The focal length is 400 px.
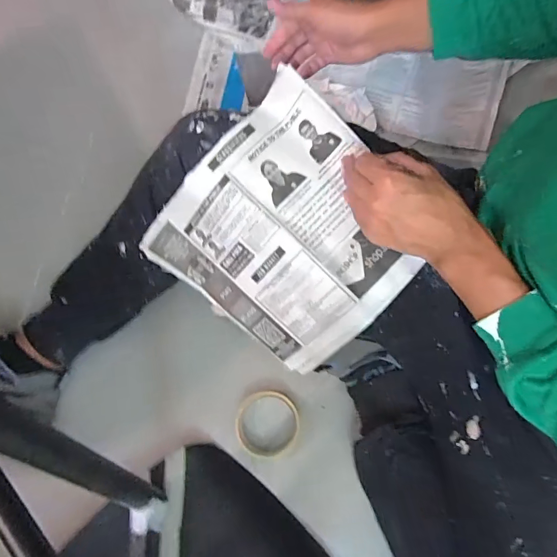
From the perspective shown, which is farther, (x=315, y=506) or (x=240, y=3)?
(x=240, y=3)

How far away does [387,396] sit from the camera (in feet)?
1.664

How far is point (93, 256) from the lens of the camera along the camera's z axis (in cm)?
54.7

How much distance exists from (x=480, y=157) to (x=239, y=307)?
1.543 ft

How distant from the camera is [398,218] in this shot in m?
0.379

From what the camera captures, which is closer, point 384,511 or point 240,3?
point 384,511

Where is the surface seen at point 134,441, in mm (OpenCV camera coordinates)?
(-203, 230, 564)

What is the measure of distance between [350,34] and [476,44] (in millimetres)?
137

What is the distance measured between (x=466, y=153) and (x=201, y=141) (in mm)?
454

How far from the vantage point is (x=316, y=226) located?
46.6cm

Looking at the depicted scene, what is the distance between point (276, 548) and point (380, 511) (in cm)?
14.6

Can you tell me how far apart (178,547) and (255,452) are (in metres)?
0.143

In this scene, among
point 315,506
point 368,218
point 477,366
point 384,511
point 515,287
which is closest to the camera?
point 515,287

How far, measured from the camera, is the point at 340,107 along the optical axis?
683mm

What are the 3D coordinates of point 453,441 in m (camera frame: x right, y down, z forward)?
(0.187, 0.175, 0.428)

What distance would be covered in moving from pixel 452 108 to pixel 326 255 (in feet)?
1.311

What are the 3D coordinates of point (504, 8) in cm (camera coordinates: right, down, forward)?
(22.7, -27.0, 40.1)

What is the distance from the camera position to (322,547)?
0.525 m

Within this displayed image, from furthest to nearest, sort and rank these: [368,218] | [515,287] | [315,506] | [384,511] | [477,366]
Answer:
1. [315,506]
2. [384,511]
3. [477,366]
4. [368,218]
5. [515,287]

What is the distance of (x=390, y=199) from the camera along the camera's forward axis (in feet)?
1.225

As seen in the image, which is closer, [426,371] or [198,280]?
[426,371]

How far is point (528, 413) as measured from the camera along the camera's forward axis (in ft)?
1.155

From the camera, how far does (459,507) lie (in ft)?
1.396
